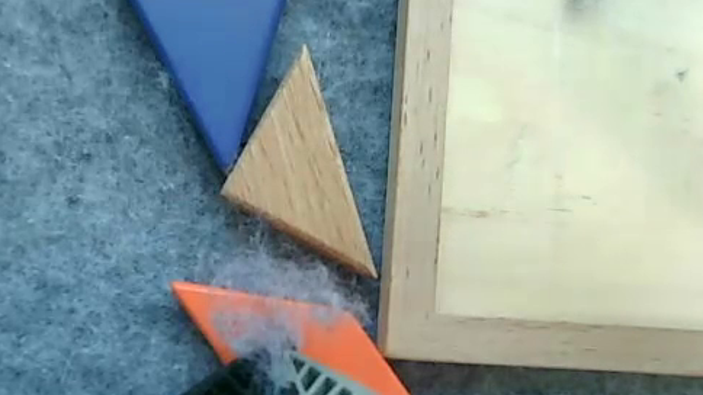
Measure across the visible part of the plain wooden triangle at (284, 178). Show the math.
Physical size ≈ 2.4 cm
Opposite edges: (224, 197), (342, 161)
Size in pixels = sqrt((342 - 224)^2 + (197 - 161)^2) = 123 px
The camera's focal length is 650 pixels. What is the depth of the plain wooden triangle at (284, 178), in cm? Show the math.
Distance from the camera = focal length * physical size / size in pixels = 650 * 2.4 / 123 = 12.7 cm
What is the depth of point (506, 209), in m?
0.137
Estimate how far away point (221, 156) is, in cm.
12.4
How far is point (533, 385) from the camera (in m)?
0.138
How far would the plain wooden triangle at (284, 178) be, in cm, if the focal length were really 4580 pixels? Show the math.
Distance from the camera = focal length * physical size / size in pixels = 4580 * 2.4 / 123 = 89.4 cm
